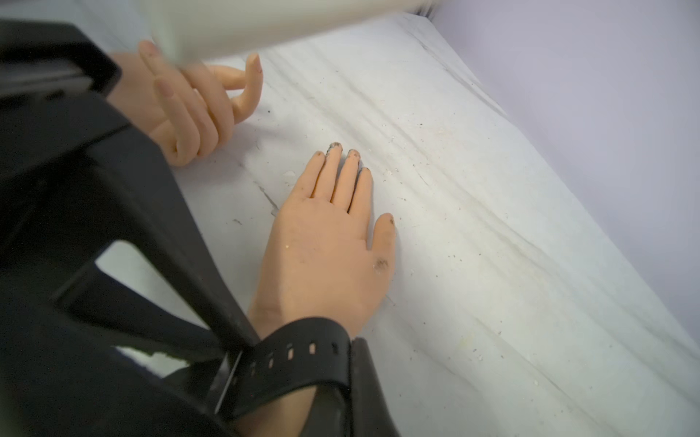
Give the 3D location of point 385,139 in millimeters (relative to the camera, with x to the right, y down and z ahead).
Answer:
(47, -82, 287)

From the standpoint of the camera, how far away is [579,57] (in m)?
0.365

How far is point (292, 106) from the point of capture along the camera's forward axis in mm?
262

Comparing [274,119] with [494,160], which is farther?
[494,160]

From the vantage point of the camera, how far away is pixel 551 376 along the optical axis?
8.20 inches

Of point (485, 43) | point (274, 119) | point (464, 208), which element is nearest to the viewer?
point (274, 119)

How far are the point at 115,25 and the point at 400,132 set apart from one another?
30.6 centimetres

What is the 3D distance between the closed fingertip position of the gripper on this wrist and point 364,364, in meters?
0.018

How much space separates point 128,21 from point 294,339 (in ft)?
1.098

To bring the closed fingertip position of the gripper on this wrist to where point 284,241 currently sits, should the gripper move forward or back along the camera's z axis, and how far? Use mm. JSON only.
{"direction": "forward", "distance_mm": 61}

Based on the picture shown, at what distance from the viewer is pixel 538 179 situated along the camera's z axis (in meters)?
0.363

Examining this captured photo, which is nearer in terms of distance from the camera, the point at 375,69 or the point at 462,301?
the point at 462,301

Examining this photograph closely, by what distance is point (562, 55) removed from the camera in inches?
15.04

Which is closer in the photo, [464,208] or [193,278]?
[193,278]

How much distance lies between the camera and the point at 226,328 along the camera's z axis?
3.11 inches

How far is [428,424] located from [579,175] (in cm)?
42.5

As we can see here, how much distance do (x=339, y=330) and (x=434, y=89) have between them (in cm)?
40.4

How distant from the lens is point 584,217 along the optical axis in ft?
1.166

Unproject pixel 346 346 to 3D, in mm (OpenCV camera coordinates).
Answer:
(0, 41, 81)

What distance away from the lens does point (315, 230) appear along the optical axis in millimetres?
170

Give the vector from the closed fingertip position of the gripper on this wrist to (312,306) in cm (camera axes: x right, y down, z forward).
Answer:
(-1.9, -0.4, 3.8)

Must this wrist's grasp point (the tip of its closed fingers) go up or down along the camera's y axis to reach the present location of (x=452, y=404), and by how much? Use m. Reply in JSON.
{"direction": "down", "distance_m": 0.073}

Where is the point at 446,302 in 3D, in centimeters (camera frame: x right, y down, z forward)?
(8.5, 7.0, 20.8)

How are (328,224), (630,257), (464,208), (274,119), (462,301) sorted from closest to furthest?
(328,224), (462,301), (274,119), (464,208), (630,257)

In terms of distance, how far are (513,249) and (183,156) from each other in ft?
1.049

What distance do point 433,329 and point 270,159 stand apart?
0.623 feet

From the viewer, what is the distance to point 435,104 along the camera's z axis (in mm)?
368
